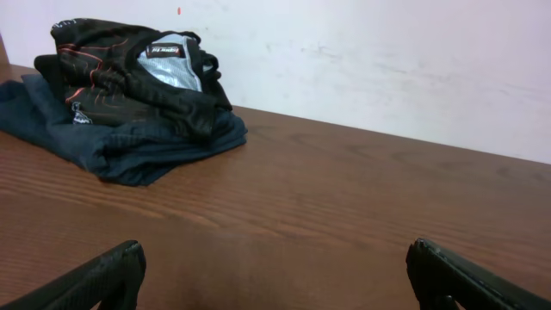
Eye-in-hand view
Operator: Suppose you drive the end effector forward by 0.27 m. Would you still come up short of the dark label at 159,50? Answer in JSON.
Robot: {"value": true}
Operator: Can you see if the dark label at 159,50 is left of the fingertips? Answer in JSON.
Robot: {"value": true}
